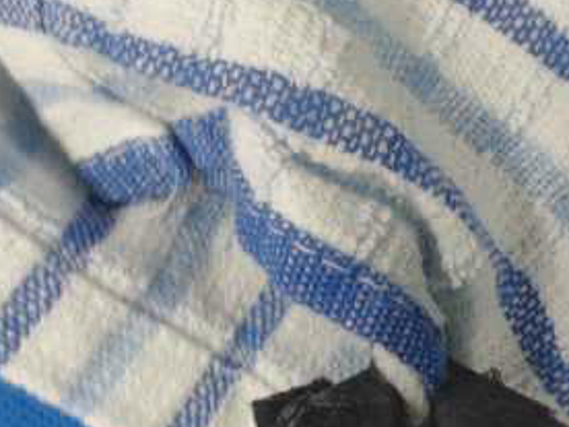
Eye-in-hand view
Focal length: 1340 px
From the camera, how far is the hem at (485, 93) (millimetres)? About 163 millimetres.
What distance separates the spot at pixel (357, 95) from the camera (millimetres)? Around 158 millimetres.
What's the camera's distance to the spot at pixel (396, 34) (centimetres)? About 16.2 centimetres from the camera.
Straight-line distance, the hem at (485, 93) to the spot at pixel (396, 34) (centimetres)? They're about 1.3 centimetres apart.
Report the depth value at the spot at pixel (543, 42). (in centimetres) I'd estimate 16.3 centimetres.
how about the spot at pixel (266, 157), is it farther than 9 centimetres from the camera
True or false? True.
